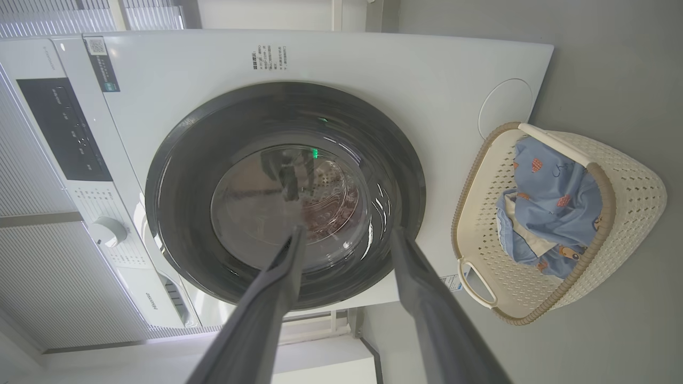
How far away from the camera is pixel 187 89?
364mm

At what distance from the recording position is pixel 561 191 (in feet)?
1.173

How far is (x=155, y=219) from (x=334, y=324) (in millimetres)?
2088

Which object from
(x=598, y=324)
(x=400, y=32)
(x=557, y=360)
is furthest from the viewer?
(x=400, y=32)

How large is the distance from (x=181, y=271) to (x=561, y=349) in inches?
28.44

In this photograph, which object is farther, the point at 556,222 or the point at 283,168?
the point at 283,168

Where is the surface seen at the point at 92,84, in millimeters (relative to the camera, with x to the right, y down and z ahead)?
(-334, -176, 341)

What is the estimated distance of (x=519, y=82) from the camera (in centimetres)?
44.3

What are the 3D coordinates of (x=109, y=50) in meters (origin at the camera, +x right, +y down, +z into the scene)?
(-0.297, -0.211, 0.324)

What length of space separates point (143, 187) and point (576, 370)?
80.7 centimetres

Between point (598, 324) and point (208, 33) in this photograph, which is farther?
point (598, 324)

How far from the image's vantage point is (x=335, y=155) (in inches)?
18.09

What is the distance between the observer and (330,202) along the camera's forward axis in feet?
1.797

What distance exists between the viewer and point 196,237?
0.471 m

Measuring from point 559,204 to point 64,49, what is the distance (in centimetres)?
68.5

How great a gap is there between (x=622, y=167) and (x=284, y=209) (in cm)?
51.5

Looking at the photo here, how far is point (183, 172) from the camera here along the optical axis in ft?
1.293

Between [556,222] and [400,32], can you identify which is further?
[400,32]

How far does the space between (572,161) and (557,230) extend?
0.328 feet

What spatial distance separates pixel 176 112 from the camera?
37.6 centimetres

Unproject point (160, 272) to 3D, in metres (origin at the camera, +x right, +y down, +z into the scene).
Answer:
(-0.364, 0.120, 0.529)

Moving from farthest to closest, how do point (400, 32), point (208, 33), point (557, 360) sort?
1. point (400, 32)
2. point (557, 360)
3. point (208, 33)

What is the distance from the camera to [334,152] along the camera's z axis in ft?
1.468
